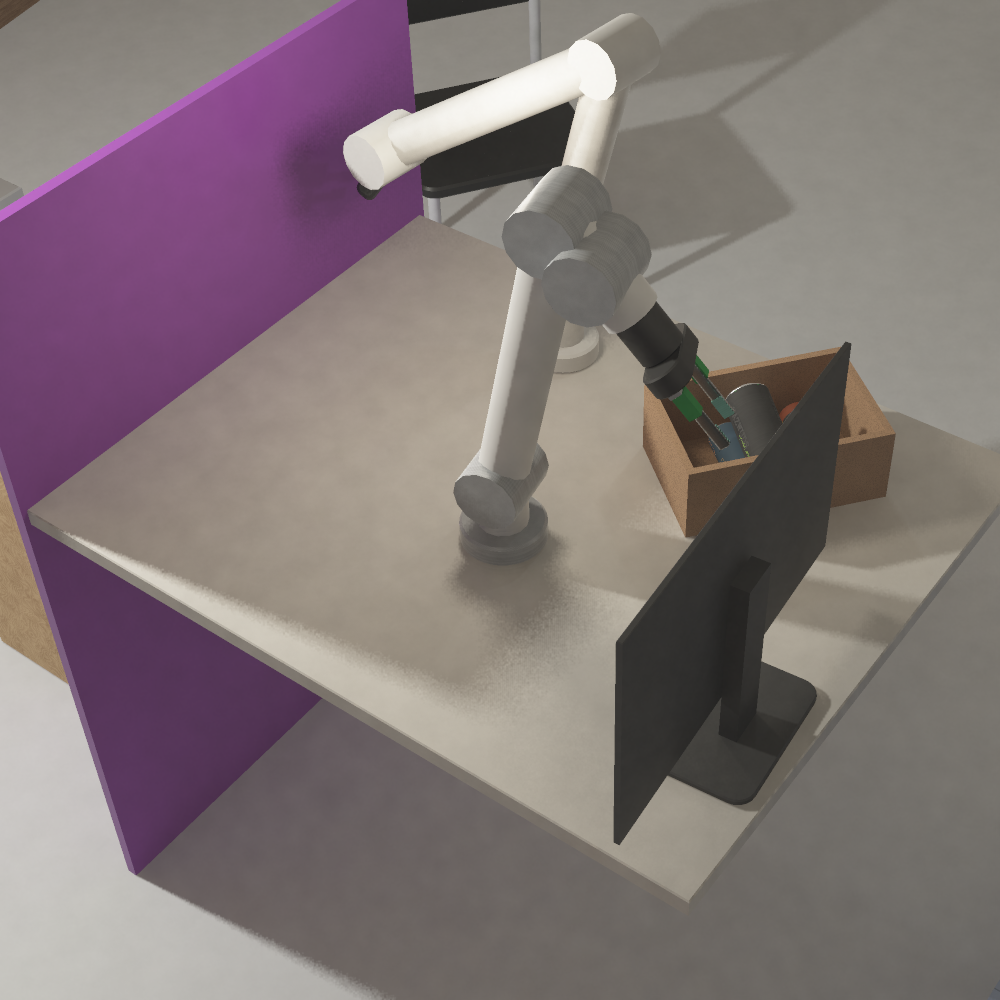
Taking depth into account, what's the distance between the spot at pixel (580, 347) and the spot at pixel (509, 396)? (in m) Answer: Around 0.51 m, point to point.
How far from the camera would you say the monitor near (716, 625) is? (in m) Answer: Approximately 1.99 m.
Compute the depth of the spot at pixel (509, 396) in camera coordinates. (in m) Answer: It's roughly 2.21 m from the lens.
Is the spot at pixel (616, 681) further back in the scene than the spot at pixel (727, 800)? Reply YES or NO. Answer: NO.
